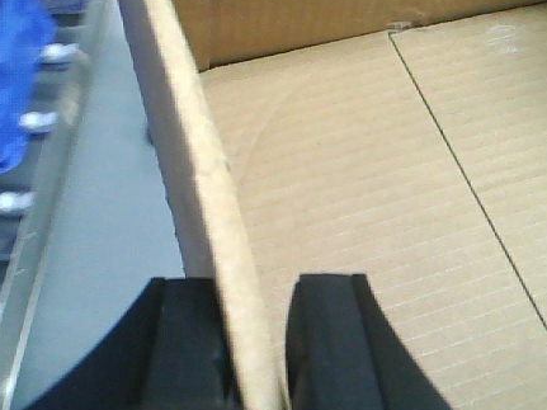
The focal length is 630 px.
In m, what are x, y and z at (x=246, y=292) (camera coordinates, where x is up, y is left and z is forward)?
(-0.012, 0.004, 0.088)

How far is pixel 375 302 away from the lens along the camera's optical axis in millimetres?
98

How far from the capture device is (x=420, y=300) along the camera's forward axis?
0.301 m

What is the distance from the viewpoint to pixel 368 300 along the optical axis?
98 mm

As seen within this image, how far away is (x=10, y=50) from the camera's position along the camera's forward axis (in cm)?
92.2

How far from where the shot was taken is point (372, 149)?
1.104 ft

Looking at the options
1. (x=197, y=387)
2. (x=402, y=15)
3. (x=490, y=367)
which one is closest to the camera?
(x=197, y=387)

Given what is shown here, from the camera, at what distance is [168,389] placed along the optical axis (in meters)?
0.078

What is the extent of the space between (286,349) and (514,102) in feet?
0.992

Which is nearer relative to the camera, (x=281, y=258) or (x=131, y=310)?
(x=131, y=310)

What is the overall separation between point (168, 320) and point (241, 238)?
0.015 m

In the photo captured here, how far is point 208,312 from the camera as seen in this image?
9.1 cm

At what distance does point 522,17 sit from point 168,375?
377mm

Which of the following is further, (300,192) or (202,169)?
(300,192)

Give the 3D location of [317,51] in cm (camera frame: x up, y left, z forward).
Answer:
(9.1, -2.6, 36.4)

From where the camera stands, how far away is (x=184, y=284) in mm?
97

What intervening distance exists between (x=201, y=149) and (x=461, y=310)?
9.34 inches

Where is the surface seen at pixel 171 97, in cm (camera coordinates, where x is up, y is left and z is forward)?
(1.7, 1.6, 9.6)

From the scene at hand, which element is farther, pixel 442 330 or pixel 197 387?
pixel 442 330

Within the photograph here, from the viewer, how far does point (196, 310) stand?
91 millimetres

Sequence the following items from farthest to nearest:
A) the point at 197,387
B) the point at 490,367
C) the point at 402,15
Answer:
the point at 402,15 → the point at 490,367 → the point at 197,387

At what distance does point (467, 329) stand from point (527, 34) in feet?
0.630

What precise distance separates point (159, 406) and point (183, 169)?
3.8 cm
